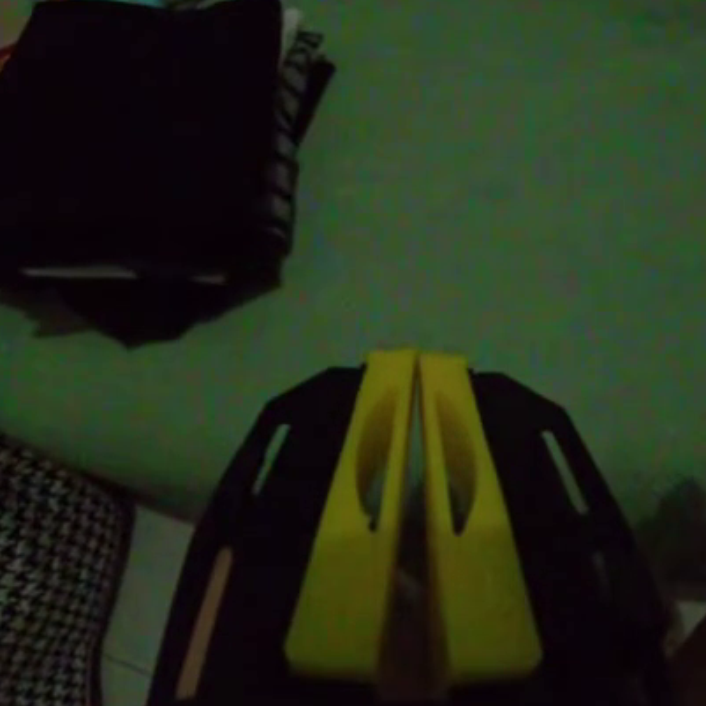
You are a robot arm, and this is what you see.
From the lens, point x=263, y=95 is about 0.55 metres away.
From the viewpoint of this photo, point x=699, y=166 is 0.50 metres away.
Point x=437, y=326 sits 0.49 metres from the camera.
Seen from the camera, point x=610, y=259 lies at a depth of 0.47 metres.
Point x=486, y=117 has a depth from the camera of 0.60 metres.
The real-world distance between point x=486, y=117 and point x=610, y=259 is approximately 0.26 metres.
The range from the camera to point x=499, y=173 is 0.55 metres.
From the lens, point x=227, y=182 is about 0.51 metres away.
